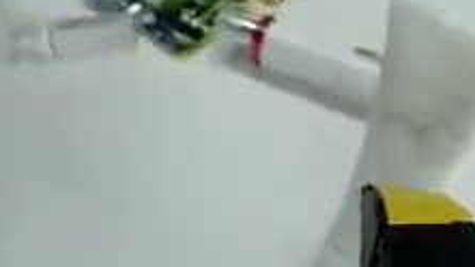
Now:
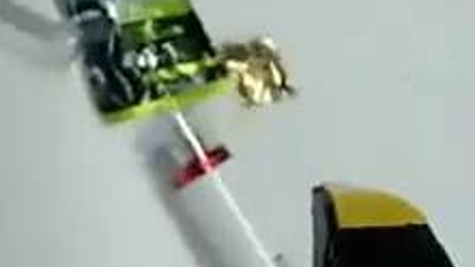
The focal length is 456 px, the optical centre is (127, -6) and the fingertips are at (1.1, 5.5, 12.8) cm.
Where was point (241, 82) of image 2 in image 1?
out of view
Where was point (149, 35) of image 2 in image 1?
[181, 1]
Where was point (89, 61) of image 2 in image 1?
[150, 30]
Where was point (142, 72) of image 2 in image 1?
[189, 21]
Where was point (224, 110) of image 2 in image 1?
[258, 10]
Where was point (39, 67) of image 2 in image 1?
[116, 52]
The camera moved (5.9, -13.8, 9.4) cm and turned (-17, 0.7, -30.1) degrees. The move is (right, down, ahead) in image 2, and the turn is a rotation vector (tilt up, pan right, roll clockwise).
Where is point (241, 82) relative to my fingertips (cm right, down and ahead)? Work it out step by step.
In image 1: out of view, so can't triangulate
Depth ≈ 37.8 cm
Right of the camera ≈ 9.8 cm
Down from the camera ≈ 7.6 cm
Offset = (right, down, depth) − fingertips = (9.8, 7.6, 37.8) − (1.1, 5.5, 12.8) = (8.7, 2.1, 25.0) cm
Is that point where the fingertips would close? no
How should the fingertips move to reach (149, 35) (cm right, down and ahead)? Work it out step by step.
In image 1: (181, 1)
Lens distortion: small
Without the rotation = (181, 1) rotated by (17, -0.7, 30.1) degrees = (202, -105)
Shift in y = -105 − 35 = -140 px
Pixels from centre = -105 − (-6) = -99 px
Depth = (focal length × move down − pixels from centre × move ahead) ÷ shift = (456 × (-13.8) − (-99) × 9.4) ÷ (-140) = (-6292.8 − (-930.6)) ÷ (-140) = -5362.2 ÷ (-140) = 38.3 cm
Right of the camera = (x − centre x) × depth ÷ focal length = (149 − 127) × 38.3 ÷ 456 = 1.8 cm
Down from the camera = (y − centre y) × depth ÷ focal length = (35 − (-6)) × 38.3 ÷ 456 = 3.4 cm
Offset = (right, down, depth) − fingertips = (1.8, 3.4, 38.3) − (1.1, 5.5, 12.8) = (0.7, -2.1, 25.5) cm
Is that point where the fingertips would close? no
